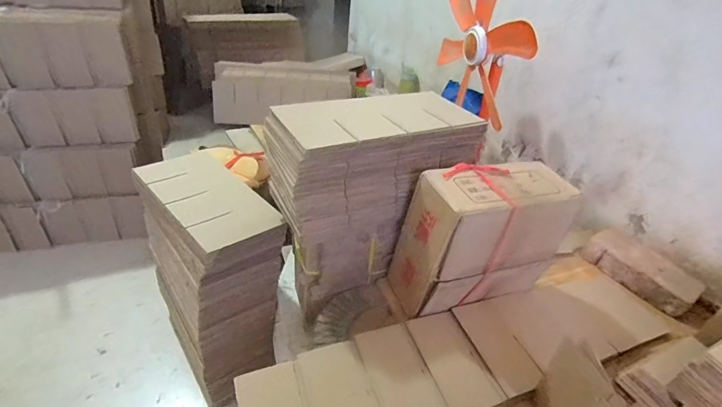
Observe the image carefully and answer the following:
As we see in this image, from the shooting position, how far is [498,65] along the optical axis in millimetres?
1094

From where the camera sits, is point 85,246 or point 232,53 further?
point 232,53

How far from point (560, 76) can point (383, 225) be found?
898 mm

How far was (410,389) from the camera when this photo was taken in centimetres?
58.9

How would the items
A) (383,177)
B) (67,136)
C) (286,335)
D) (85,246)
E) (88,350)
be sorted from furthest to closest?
(85,246), (67,136), (88,350), (286,335), (383,177)

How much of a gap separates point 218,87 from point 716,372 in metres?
1.623

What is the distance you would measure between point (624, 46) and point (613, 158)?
0.290 metres

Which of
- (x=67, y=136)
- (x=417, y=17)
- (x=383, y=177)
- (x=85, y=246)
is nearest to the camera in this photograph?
(x=383, y=177)

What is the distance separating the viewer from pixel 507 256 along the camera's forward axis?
662 mm

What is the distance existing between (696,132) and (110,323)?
154.8 centimetres

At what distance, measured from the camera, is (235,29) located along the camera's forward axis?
1.875 meters

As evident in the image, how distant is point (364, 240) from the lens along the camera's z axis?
28.82 inches

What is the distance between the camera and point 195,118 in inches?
79.92

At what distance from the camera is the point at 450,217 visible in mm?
562

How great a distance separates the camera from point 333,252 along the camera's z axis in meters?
0.717

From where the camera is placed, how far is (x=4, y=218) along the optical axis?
3.717 feet

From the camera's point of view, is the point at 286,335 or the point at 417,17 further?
the point at 417,17

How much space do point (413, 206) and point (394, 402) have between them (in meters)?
0.313

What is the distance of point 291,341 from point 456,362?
35.3cm

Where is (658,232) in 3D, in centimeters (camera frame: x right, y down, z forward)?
(75.4, 7.3, 96.8)

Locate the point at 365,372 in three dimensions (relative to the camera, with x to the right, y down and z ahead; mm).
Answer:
(7, 266, 600)

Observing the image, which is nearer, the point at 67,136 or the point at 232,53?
the point at 67,136

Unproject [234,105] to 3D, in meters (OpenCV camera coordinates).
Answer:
(-0.521, -0.404, 1.565)
